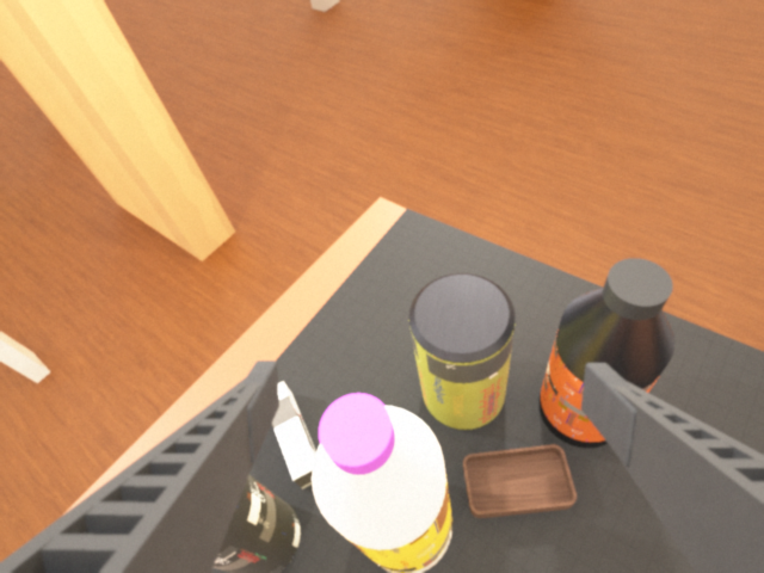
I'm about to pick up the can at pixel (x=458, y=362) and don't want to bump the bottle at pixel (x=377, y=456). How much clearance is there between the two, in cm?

Approx. 4.3 centimeters.

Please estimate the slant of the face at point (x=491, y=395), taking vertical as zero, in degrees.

Approx. 0 deg.

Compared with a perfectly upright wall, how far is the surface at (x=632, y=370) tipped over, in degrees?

Approx. 29 deg.

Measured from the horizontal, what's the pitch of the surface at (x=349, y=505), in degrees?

Approx. 62 deg.

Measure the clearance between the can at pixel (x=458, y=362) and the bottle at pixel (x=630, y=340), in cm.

Approx. 2.6 centimeters.

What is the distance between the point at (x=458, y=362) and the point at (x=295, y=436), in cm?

Approx. 15.6 centimeters.

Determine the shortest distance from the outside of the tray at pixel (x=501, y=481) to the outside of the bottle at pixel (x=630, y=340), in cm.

Approx. 1.0 centimeters.

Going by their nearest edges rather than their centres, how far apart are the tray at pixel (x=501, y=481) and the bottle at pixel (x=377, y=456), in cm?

Approx. 1.4 centimeters.

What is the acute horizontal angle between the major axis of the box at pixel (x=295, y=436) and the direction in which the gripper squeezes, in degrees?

Approx. 63 deg.

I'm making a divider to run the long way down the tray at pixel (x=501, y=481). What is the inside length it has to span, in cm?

Approx. 6.9 centimeters.

